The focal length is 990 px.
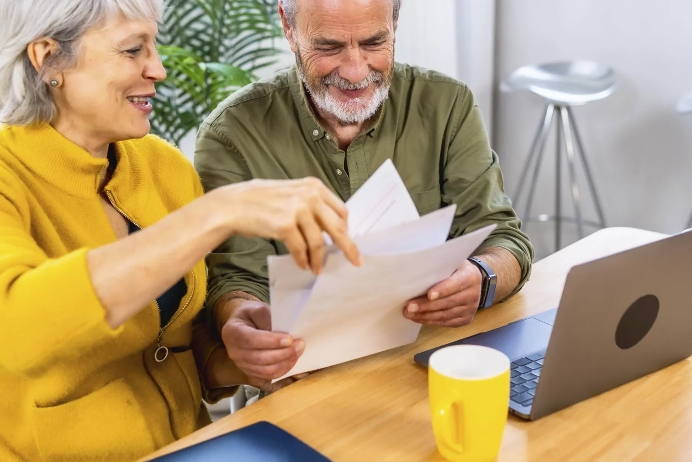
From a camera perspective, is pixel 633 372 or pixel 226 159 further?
pixel 226 159

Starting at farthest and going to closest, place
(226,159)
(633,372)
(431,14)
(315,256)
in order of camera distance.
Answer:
(431,14) > (226,159) > (633,372) > (315,256)

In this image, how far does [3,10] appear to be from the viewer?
133 cm

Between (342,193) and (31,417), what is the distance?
2.33 ft

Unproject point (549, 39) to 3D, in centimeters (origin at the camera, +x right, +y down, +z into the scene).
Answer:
(89, -84, 429)

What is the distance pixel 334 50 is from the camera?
173 centimetres

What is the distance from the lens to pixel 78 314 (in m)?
1.06

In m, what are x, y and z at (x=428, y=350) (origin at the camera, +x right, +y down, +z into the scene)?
(0.12, 0.17, 1.41)

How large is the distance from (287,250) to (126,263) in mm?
669

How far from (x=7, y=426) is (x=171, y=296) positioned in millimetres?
303

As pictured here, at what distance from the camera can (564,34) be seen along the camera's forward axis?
423 centimetres

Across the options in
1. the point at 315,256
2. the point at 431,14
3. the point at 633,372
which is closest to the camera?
the point at 315,256

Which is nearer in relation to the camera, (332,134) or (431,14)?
(332,134)

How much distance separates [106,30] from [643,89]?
314cm

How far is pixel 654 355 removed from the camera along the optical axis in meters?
1.32

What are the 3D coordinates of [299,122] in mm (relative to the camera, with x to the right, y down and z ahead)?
(-85, -198, 1802)

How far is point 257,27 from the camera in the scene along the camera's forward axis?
3253mm

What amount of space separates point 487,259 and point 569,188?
2.94m

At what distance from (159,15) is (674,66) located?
118 inches

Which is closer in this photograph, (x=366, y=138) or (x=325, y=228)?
(x=325, y=228)

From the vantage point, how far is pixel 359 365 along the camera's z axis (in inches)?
54.1

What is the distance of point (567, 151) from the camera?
411 centimetres

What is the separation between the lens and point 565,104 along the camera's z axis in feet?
12.3
